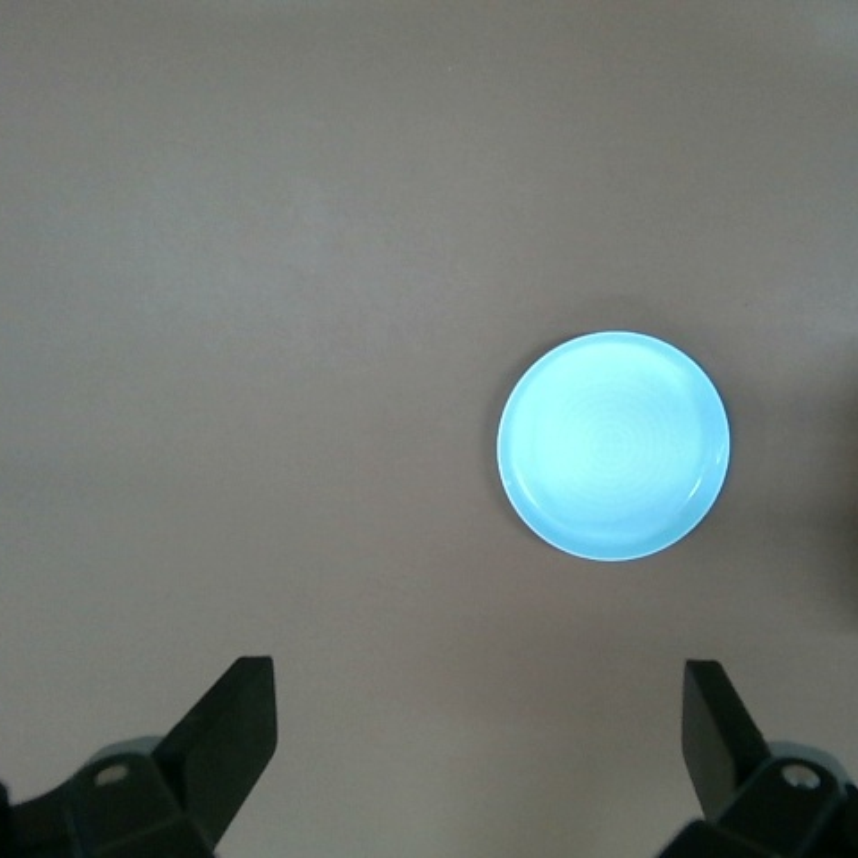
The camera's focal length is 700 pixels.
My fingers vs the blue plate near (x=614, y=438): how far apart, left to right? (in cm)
8.5 centimeters to the right.

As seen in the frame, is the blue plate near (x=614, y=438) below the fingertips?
No.

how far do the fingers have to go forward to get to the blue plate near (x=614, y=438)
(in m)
About 0.408 meters.

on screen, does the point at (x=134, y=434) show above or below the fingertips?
Above.

